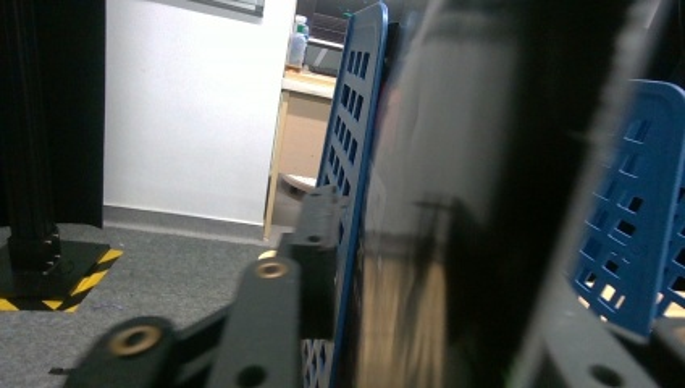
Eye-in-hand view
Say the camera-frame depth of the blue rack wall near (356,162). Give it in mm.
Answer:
141 millimetres
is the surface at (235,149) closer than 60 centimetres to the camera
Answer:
no
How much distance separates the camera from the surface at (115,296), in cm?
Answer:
110.0 centimetres
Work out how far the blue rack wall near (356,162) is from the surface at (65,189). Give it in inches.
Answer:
53.5 inches
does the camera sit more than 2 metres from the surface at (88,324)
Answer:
no
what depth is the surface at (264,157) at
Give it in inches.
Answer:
56.8 inches
